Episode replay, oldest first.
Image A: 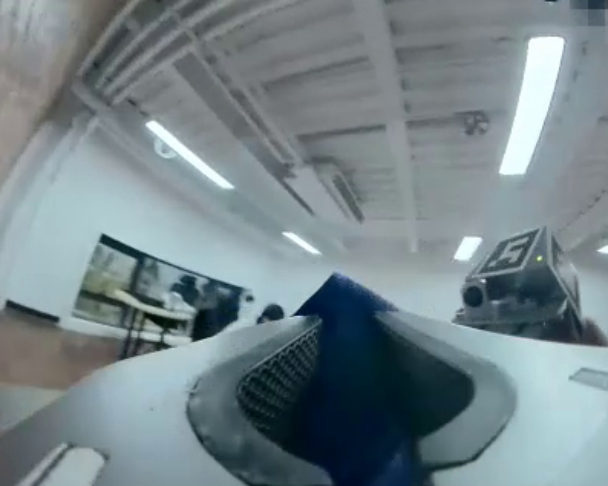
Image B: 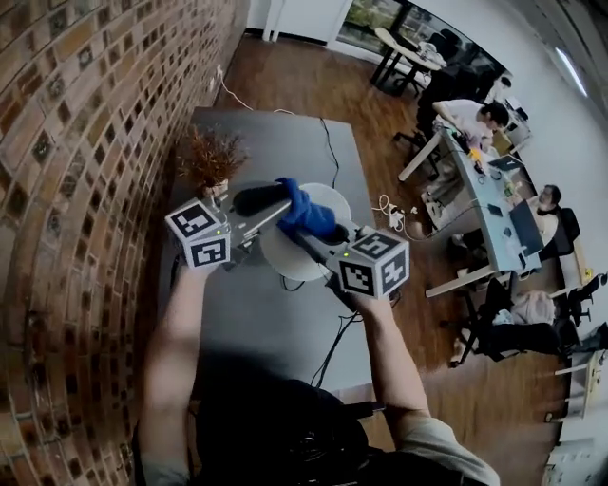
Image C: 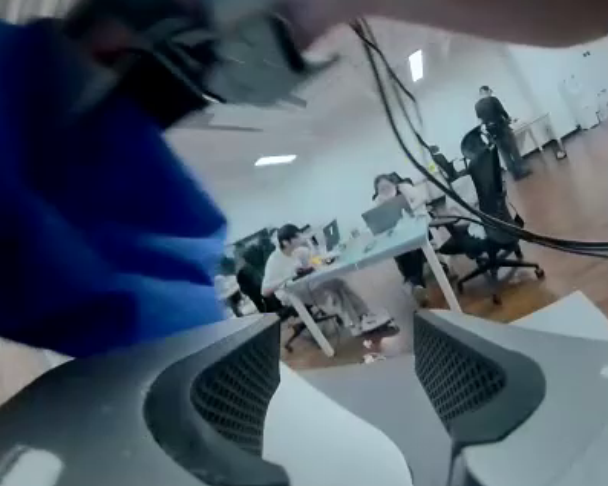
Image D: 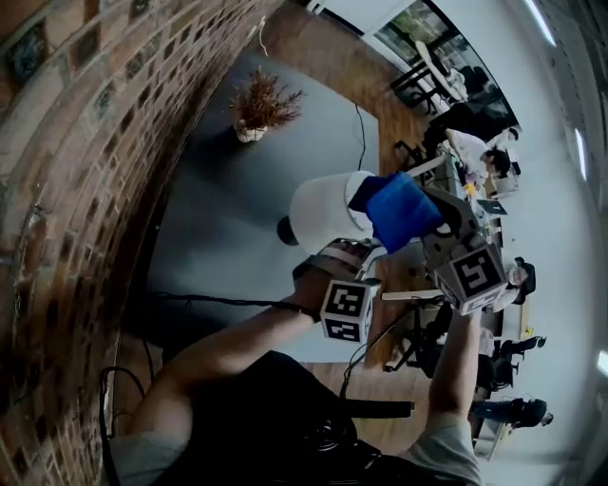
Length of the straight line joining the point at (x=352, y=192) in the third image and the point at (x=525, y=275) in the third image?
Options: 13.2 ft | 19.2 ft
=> 13.2 ft
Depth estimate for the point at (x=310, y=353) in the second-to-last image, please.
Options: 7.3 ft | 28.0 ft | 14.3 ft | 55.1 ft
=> 7.3 ft
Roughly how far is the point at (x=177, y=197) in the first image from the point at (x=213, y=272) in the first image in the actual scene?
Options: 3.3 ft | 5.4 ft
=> 5.4 ft
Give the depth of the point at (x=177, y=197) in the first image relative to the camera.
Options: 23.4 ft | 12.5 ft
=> 12.5 ft
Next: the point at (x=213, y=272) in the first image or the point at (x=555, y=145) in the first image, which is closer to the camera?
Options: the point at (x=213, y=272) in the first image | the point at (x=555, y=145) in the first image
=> the point at (x=555, y=145) in the first image
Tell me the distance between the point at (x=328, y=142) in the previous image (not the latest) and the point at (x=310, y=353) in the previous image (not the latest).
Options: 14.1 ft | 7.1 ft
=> 14.1 ft
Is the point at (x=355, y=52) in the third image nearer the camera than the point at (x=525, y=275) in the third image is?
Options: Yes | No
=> No
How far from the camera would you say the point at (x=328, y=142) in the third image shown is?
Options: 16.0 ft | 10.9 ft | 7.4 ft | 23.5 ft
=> 16.0 ft
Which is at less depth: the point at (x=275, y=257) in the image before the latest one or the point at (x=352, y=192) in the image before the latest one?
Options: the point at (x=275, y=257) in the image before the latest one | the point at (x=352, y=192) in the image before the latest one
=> the point at (x=275, y=257) in the image before the latest one
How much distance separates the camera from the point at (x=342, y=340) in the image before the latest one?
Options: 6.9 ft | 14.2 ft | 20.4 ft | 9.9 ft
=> 6.9 ft
